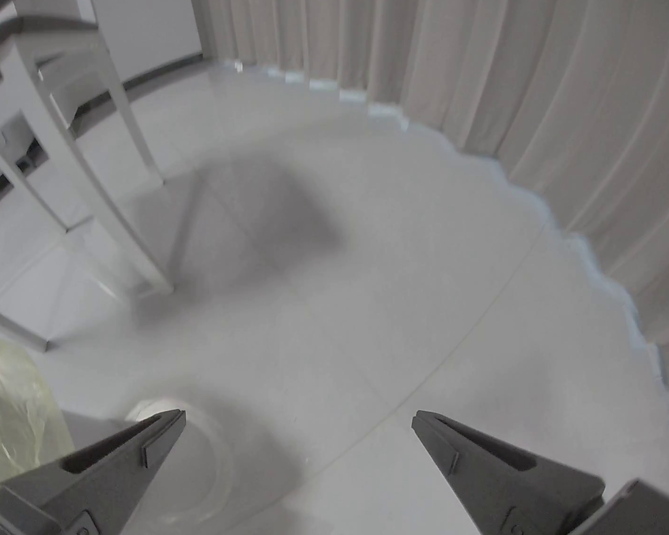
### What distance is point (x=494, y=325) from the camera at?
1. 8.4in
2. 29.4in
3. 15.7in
3

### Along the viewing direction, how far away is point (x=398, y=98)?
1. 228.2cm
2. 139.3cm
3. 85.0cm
3

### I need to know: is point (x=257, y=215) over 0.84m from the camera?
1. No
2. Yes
1

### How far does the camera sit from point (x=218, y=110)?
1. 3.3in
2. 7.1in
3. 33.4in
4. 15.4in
3

